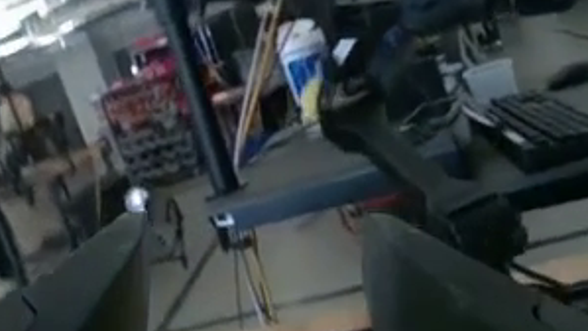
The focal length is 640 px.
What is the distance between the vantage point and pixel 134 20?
194.50 inches

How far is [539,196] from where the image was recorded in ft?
3.255

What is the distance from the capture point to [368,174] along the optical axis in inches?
40.64

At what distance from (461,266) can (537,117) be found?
1173 millimetres

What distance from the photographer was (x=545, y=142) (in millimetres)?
1021

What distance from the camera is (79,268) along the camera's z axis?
0.261 ft

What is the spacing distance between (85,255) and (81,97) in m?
5.020

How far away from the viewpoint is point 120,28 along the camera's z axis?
4.916 meters

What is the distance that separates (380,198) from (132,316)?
955 millimetres

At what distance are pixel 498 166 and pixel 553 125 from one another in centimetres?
12.3

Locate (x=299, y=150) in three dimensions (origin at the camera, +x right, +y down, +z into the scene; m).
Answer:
(0.007, -0.030, 1.261)

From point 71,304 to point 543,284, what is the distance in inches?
28.77

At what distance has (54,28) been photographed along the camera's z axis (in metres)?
4.881

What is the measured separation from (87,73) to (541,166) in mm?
4372

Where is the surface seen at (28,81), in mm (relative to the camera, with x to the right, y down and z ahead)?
(-2061, -645, 4682)

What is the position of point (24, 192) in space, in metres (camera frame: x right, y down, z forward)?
(-2.027, 0.205, 4.570)

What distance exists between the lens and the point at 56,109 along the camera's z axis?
15.429 feet

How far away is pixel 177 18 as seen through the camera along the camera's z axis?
1016 millimetres
